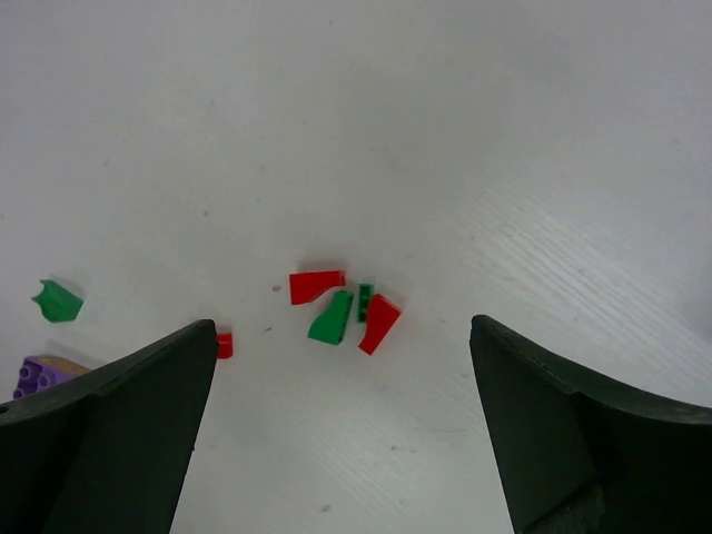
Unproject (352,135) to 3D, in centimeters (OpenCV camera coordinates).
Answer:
(-0.4, -8.5, 27.6)

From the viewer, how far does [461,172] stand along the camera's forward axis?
26.5 centimetres

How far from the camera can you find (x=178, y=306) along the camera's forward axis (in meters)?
0.297

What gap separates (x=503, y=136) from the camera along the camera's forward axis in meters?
0.260

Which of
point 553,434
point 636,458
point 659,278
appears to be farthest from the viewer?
point 659,278

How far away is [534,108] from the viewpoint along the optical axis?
0.257m

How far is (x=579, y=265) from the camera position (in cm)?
25.3

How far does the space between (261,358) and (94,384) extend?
0.199 m

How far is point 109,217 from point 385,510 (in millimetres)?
270

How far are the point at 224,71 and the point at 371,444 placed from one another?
0.261m

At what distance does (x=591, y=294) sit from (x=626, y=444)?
212 millimetres

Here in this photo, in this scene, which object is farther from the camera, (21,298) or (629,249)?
(21,298)

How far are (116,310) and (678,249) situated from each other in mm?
356

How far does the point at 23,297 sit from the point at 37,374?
0.203 ft

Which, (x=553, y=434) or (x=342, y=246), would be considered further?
(x=342, y=246)

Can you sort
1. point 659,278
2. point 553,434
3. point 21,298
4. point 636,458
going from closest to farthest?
point 636,458, point 553,434, point 659,278, point 21,298

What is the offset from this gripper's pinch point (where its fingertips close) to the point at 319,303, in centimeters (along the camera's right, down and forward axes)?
(-1.9, 0.2, 13.0)

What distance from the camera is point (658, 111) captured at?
246 mm

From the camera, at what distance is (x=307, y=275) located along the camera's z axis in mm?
269

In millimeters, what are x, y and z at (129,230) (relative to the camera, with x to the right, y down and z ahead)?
(-159, -27, 304)

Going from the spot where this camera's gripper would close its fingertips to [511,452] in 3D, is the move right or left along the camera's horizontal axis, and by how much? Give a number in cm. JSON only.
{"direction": "right", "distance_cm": 4.4}

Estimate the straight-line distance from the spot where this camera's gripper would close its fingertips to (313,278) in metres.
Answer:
0.122

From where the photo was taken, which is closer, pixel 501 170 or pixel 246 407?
pixel 501 170

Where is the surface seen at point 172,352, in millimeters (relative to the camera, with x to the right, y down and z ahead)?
(-48, 21, 114)

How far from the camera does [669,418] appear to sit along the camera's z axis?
62 millimetres

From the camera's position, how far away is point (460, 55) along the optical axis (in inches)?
10.44

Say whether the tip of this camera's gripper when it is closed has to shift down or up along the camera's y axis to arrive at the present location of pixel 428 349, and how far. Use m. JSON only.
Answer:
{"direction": "down", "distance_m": 0.029}
